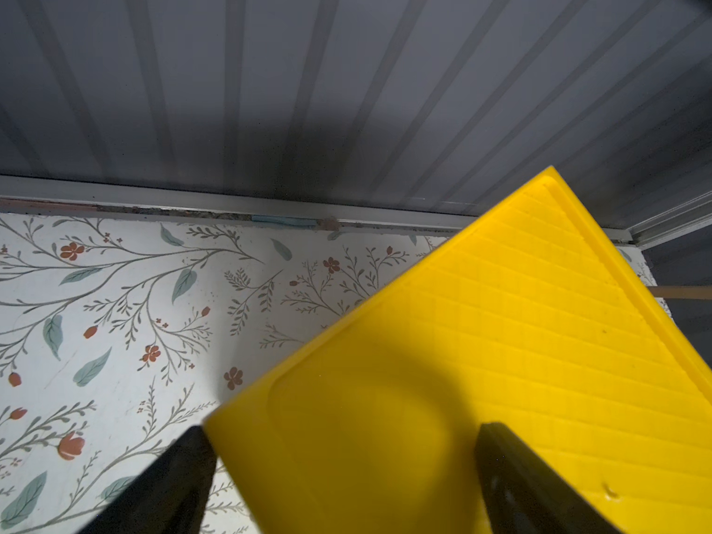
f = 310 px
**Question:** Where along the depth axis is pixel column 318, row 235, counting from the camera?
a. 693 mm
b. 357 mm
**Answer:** b

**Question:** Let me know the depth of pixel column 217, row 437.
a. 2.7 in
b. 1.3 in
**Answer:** a

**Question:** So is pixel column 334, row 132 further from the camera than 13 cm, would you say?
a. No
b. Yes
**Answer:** b

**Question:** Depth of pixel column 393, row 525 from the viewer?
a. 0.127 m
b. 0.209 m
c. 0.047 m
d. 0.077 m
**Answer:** d

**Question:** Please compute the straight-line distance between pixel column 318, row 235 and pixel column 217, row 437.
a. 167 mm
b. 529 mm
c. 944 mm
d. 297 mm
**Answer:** d

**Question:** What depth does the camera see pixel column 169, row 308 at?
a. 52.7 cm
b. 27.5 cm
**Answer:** b

